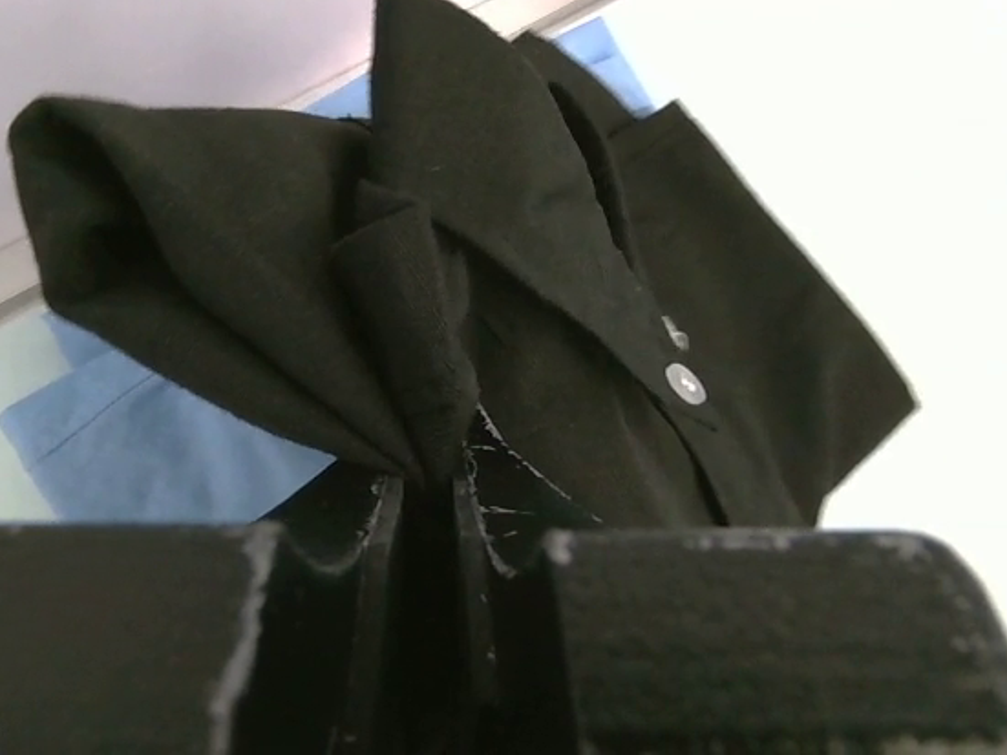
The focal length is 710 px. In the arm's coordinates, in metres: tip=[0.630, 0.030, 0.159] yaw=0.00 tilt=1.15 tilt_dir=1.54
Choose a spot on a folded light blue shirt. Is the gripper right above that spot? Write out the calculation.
Folded light blue shirt: at (141, 425)
Spot straight below the gripper: (425, 399)
Error right in the picture ≈ -0.090 m
Error up in the picture ≈ 0.005 m (as if seen from straight overhead; perspective puts the point's pixel below the landing spot)
Picture right, in the arm's axes = (cos(yaw), sin(yaw)) = (cos(0.00), sin(0.00)) = (1.000, 0.000)
Picture up, in the arm's axes = (-sin(yaw), cos(yaw)) = (0.000, 1.000)
Move = error right × picture right + error up × picture up = -0.090 × (1.000, 0.000) + 0.005 × (0.000, 1.000) = (-0.090, 0.005) m
Goal = tip + move = (0.630, 0.030) + (-0.090, 0.005) = (0.540, 0.035) m
Length of the move = √((-0.090)² + 0.005²) = 0.090 m
Lined up (within 0.02 m)? 0.090 ≥ 0.02, so no
